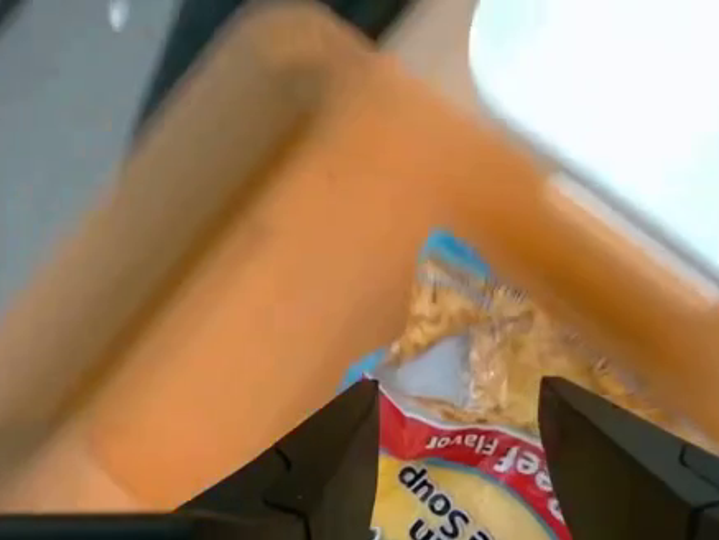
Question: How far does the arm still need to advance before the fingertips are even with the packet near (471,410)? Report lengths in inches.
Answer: Around 1.8 inches forward.

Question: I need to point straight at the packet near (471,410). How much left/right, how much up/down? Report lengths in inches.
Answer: I'd say 0.4 inches to the right and 1.3 inches down.

